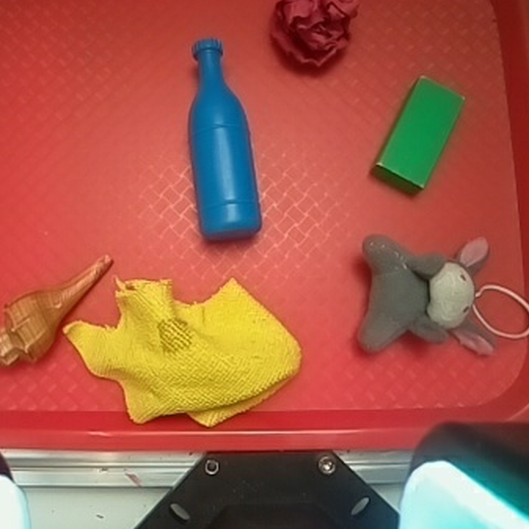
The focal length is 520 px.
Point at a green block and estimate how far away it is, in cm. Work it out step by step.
Location: (419, 134)
Endpoints: (393, 123), (443, 148)
Size in pixels = √((443 − 393)² + (148 − 123)²) = 56 px
Real size ≈ 3.1 cm
Distance from the camera = focal length × real size ÷ size in pixels = 520 × 3.1 ÷ 56 = 28.8 cm
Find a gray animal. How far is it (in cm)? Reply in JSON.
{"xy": [412, 297], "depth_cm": 26.3}
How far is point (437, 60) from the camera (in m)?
0.303
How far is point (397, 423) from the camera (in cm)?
27.7
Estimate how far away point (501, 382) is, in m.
0.284
